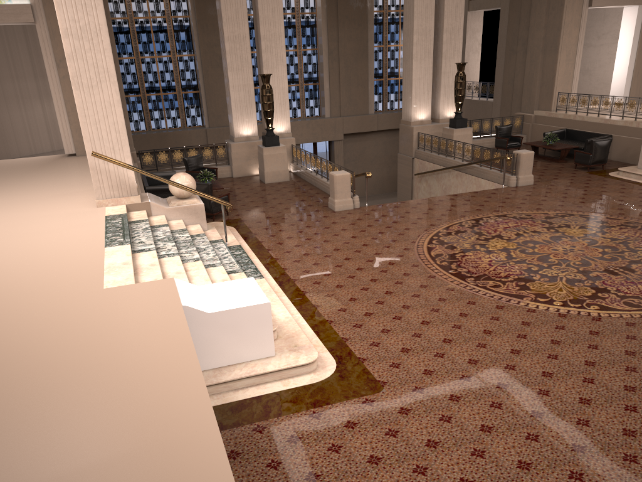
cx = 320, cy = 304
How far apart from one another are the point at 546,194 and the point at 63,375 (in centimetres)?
1164

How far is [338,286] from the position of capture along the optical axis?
8397 millimetres

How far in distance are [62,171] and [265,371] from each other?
9.80 m

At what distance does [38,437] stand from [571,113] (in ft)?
61.0

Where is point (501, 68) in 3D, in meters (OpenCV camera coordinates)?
(6.74, -8.81, 20.66)

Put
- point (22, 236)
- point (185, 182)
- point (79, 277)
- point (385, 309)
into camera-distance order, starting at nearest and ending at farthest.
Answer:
1. point (79, 277)
2. point (385, 309)
3. point (22, 236)
4. point (185, 182)

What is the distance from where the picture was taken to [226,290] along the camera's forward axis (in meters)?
6.33

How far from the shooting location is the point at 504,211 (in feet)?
38.6

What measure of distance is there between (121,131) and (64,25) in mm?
1694

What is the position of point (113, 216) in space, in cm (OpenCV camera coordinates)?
(-337, -142, 896)

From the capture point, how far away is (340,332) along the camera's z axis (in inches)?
276

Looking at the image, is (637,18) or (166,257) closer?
(166,257)

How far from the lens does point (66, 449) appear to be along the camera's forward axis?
360 centimetres

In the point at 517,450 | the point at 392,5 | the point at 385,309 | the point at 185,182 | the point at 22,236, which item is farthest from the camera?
the point at 392,5

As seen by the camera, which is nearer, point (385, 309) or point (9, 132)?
point (385, 309)

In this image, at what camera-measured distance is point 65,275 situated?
658cm

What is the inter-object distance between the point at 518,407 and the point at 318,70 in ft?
69.4

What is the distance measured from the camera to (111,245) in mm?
7551

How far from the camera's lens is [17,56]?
64.9 feet

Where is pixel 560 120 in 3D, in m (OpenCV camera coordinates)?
(7.78, -5.97, 17.97)

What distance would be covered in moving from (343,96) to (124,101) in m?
11.2

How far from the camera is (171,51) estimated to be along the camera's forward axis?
69.9ft

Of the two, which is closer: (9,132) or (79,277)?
(79,277)
